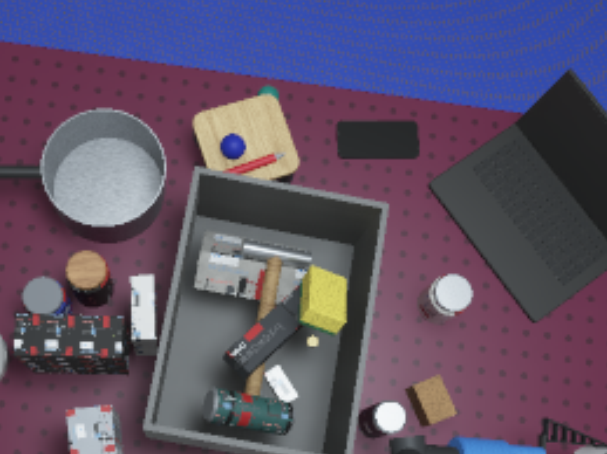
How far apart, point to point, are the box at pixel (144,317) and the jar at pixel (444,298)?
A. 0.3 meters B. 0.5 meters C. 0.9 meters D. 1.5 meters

B

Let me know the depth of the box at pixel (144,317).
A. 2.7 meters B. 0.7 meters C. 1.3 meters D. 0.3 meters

C

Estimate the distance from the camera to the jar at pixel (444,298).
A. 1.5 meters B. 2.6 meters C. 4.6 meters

A

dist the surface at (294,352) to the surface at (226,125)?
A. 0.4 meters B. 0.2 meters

A

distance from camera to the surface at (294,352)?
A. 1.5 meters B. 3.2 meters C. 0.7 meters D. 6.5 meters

A

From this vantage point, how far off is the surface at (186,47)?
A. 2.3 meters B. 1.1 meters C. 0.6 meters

A

